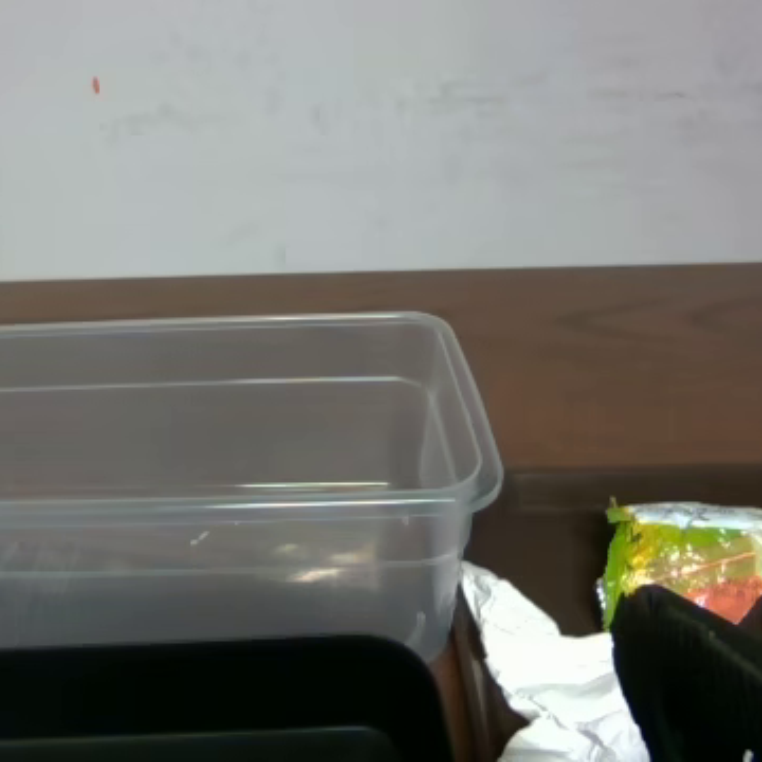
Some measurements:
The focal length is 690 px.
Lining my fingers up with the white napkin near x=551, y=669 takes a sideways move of 9.6 cm right.
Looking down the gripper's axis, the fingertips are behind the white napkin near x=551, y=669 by 10.9 cm.
